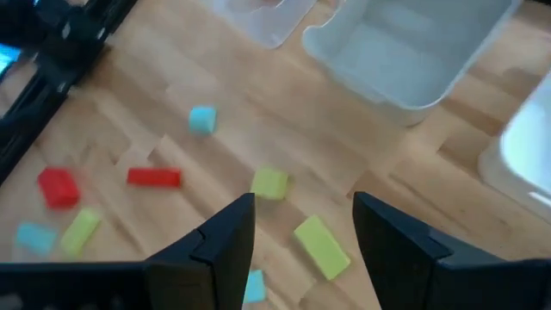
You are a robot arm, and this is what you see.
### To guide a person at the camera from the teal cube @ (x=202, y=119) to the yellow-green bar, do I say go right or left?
right

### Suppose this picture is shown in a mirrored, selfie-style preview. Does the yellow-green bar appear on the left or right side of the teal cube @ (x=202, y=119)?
left

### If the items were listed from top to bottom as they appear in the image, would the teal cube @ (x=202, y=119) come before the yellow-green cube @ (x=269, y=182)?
yes

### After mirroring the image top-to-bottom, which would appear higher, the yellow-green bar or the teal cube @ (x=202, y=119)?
the yellow-green bar

